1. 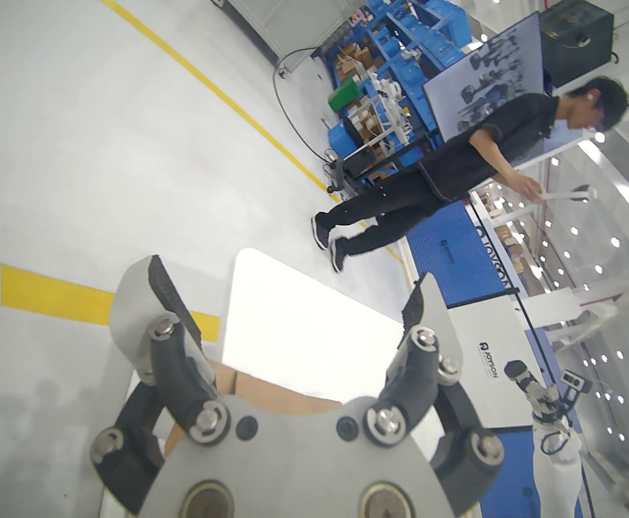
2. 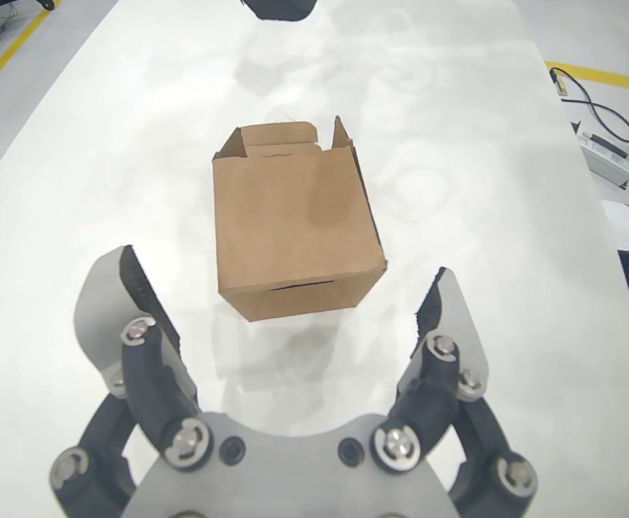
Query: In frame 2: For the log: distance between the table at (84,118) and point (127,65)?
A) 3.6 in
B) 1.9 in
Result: A)
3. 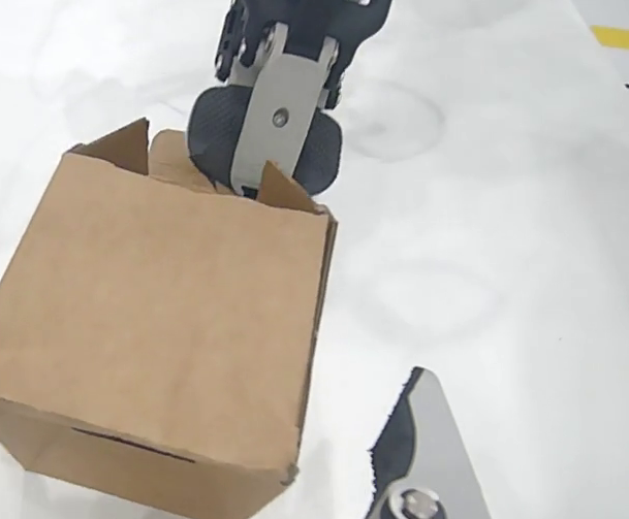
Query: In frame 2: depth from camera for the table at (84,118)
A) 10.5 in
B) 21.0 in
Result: A)
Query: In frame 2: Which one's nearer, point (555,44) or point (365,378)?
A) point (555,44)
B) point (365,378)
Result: B)
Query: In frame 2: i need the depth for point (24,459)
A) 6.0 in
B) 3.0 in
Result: A)
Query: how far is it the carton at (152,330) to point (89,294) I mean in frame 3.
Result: 0.7 in
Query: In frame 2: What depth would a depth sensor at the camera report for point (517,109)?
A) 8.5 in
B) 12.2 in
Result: B)
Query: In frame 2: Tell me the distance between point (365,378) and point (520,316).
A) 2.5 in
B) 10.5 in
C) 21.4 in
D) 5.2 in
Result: D)
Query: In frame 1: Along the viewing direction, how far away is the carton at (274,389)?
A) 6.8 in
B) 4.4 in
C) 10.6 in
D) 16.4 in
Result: C)
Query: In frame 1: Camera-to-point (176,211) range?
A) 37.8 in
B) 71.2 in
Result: A)
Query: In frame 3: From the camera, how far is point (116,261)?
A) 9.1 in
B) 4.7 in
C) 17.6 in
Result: B)
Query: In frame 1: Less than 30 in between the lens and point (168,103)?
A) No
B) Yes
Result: A)
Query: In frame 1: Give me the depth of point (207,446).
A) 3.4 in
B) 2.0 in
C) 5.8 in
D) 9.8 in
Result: B)
